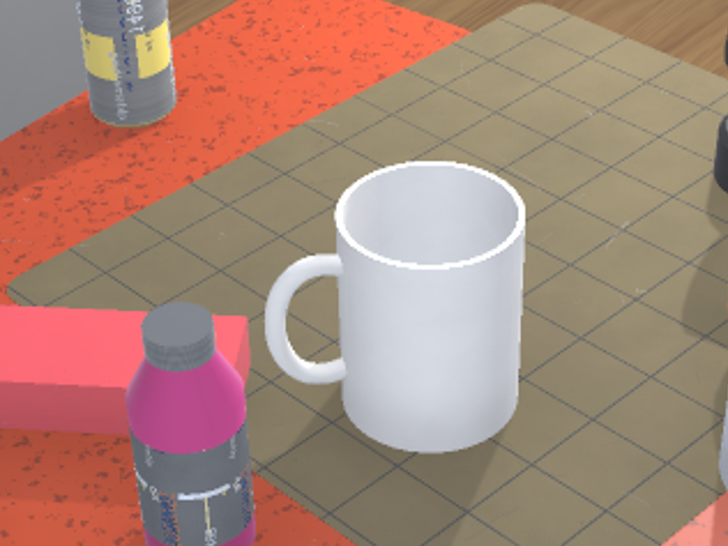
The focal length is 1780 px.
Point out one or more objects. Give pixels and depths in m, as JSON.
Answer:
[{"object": "can", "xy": [123, 8], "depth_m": 1.028}, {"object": "block", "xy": [58, 367], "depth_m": 0.849}]

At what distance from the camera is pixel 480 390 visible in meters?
0.825

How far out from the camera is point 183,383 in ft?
2.384

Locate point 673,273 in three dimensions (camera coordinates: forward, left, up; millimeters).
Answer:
(949, -164, 0)

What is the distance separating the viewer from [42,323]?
87.7 centimetres

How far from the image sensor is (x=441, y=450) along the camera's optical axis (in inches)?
33.03

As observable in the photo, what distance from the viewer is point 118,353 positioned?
0.857m

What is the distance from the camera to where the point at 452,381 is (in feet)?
2.673

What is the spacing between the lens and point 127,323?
0.875m

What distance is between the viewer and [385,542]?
0.793 metres

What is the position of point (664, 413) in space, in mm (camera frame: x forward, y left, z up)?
(859, -144, -68)
